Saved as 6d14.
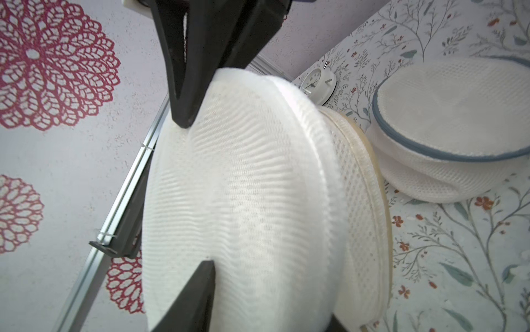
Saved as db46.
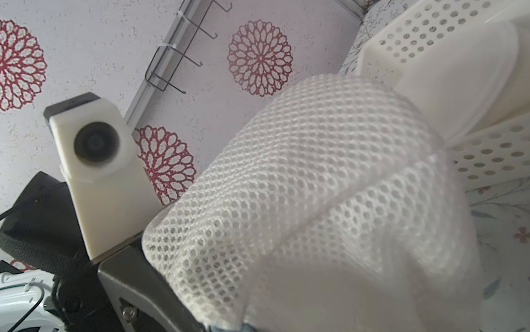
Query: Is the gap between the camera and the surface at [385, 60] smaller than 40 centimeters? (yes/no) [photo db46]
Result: No
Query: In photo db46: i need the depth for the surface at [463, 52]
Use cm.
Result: Approx. 39 centimeters
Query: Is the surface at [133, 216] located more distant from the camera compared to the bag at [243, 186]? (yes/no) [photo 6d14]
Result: Yes
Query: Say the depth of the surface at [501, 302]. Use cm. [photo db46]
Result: Approx. 30 centimeters
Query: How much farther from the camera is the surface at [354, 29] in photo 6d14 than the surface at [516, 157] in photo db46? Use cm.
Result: 30 centimeters
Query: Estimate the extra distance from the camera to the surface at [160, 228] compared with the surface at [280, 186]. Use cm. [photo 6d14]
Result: Approx. 7 centimeters
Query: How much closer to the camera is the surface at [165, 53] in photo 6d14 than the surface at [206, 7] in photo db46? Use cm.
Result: 61 centimeters
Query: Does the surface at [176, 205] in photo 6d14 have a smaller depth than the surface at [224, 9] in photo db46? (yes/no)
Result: Yes
